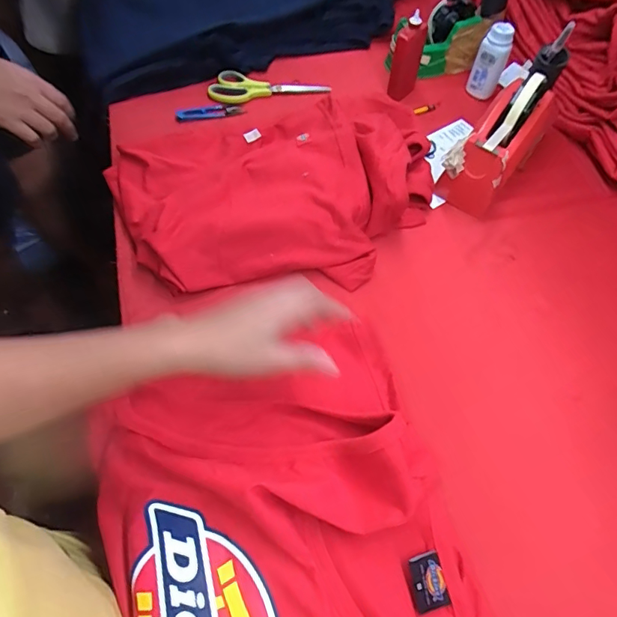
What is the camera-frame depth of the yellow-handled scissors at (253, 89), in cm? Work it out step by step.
Edge pixels: (219, 74), (330, 92)
True size parallel to the image plane ≈ 18.0 cm
Size in pixels = √((330 − 219)² + (92 − 74)²) = 112 px
Focal length ≈ 450 px
Depth = focal length × true size ÷ size in pixels = 450 × 18.0 ÷ 112 = 72.3 cm
